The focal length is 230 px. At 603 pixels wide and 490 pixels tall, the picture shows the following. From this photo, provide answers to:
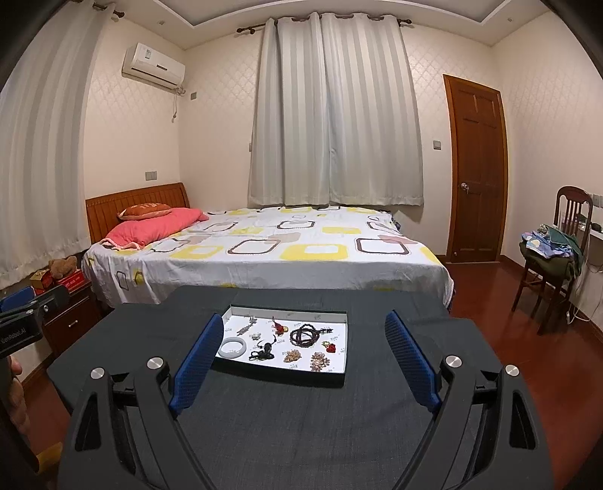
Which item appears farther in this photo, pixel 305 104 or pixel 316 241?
pixel 305 104

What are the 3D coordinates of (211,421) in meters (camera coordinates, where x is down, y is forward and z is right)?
(0.291, 0.298, -0.161)

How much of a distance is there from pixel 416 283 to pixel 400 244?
0.27 meters

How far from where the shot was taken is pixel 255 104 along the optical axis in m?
1.96

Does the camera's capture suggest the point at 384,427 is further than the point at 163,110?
No

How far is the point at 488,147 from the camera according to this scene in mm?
1686

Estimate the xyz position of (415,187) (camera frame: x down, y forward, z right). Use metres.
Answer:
(-0.616, 1.939, 1.036)

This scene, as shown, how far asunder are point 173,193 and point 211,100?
1.12 m

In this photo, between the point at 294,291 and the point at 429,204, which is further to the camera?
the point at 429,204

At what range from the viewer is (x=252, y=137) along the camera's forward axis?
2.06 meters

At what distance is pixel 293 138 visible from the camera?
1941 millimetres

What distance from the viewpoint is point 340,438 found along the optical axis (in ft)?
0.89

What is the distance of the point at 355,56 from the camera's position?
5.187 ft

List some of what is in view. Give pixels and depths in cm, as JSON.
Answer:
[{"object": "bed", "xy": [264, 249], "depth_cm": 99.8}]

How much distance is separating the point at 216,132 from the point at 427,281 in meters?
2.36

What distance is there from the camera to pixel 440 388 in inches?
2.43

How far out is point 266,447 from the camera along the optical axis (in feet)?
0.85

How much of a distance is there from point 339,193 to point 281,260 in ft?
4.63
